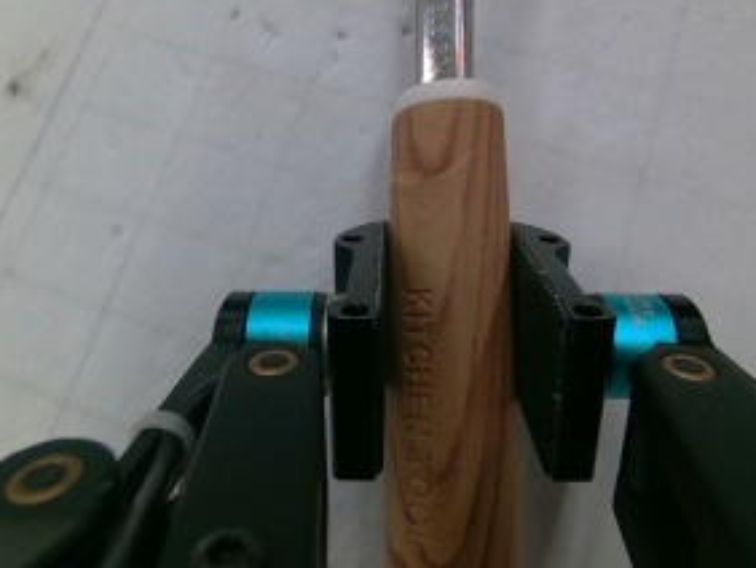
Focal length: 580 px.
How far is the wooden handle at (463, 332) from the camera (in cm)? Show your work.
Real size ≈ 1.6 cm
Edge pixels: (395, 332), (510, 332)
Size in the image = 510 − 395 = 115 px
Distance = focal length × real size / size in the image = 580 × 1.6 / 115 = 8.1 cm
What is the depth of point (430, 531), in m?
0.076
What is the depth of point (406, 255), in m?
0.084
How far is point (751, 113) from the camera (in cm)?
11.7
